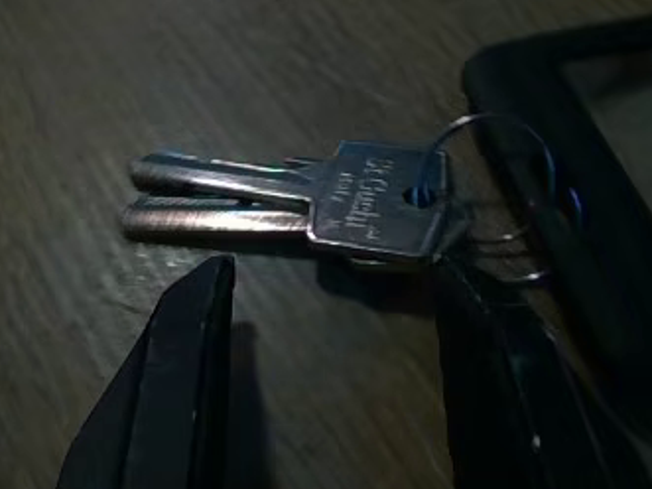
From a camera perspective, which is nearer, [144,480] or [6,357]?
[144,480]

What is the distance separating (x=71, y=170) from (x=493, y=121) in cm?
7.4

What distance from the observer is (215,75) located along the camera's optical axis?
14.7cm

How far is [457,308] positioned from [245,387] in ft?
0.113

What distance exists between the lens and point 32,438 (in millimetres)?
111

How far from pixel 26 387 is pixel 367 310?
52 millimetres

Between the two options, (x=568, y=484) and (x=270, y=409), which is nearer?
(x=568, y=484)

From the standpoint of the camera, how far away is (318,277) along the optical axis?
0.125 m

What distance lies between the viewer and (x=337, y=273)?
0.125 meters

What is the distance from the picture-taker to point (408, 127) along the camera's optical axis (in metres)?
0.140

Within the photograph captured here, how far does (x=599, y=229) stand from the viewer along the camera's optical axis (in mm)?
123

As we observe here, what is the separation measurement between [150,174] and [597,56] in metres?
0.083

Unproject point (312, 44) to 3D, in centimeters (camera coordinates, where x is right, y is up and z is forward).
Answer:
(-0.3, 3.9, 15.1)

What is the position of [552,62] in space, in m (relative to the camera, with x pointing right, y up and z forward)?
(0.040, 0.033, 0.141)

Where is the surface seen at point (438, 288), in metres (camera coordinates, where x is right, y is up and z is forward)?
(0.015, -0.006, 0.110)

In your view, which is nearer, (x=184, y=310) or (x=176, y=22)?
(x=184, y=310)

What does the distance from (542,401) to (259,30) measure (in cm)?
9.9

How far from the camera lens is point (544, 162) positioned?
0.129 metres

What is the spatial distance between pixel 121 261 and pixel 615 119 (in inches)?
3.41

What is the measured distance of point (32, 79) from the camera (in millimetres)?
148

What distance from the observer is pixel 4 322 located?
12.1 cm
